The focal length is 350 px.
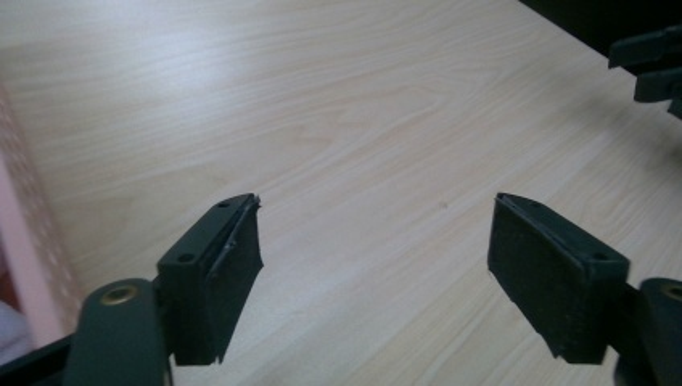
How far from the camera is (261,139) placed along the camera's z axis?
0.248 meters

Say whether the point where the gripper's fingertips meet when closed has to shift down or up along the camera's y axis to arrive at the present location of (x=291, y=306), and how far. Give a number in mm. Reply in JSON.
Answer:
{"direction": "down", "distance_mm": 53}

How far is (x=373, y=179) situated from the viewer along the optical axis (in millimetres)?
249

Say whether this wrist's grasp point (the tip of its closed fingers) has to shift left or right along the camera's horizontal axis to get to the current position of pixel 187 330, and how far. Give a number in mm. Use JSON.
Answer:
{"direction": "left", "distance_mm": 40}

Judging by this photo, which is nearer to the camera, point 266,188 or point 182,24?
point 266,188

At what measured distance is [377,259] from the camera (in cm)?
21.2

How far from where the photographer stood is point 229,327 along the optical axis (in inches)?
3.02

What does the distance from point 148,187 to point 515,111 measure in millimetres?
323

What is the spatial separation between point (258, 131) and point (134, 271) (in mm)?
121

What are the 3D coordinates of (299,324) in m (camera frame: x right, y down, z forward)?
(-0.021, 0.068, 0.181)

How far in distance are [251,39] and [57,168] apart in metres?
0.187

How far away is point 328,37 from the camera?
342 millimetres

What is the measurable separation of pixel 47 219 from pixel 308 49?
24.1 centimetres

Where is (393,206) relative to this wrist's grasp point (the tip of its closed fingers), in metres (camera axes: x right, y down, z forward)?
(0.026, 0.002, 0.125)

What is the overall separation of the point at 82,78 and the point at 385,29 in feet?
0.925

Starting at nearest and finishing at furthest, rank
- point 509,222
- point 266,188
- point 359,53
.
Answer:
point 509,222
point 266,188
point 359,53

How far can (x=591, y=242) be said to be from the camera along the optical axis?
0.232ft

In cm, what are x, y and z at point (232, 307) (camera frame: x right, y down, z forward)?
(-2.4, 2.6, 7.8)

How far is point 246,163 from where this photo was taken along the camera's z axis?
23.3 cm

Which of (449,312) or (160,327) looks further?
(449,312)

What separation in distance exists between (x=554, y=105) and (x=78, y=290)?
421 mm

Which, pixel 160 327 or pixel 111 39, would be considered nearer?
pixel 160 327

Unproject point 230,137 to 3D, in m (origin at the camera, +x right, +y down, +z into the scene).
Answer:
(-0.077, -0.039, 0.242)

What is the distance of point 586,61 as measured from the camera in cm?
43.9

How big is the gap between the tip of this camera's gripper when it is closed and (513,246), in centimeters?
4.3

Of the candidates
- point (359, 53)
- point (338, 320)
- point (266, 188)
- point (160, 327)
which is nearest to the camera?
point (160, 327)

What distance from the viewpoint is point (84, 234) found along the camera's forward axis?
0.184 m
